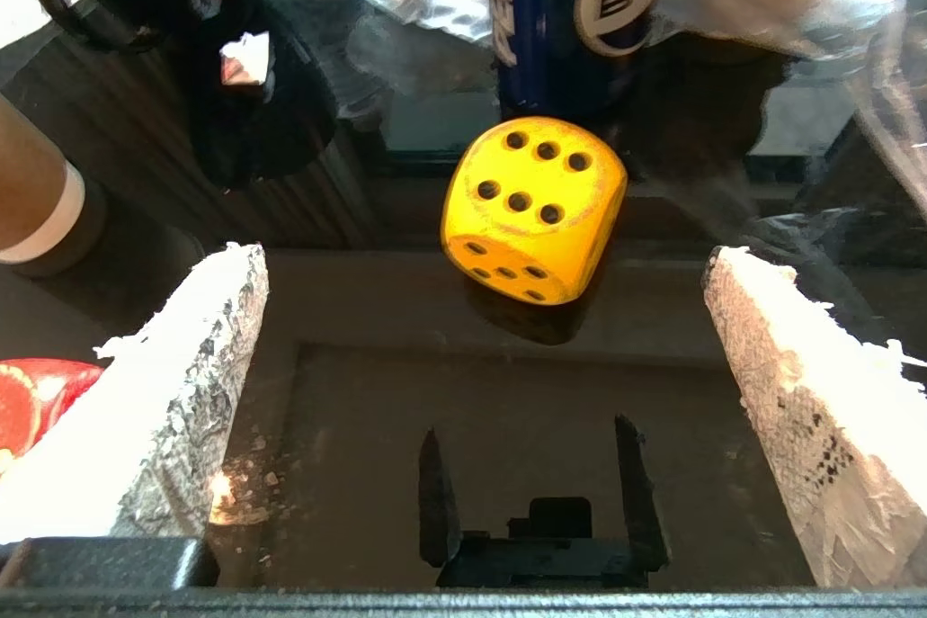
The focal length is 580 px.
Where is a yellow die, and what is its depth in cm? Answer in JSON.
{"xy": [534, 210], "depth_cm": 19.1}
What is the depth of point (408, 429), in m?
0.216
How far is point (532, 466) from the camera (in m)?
0.202
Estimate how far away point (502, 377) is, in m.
0.217
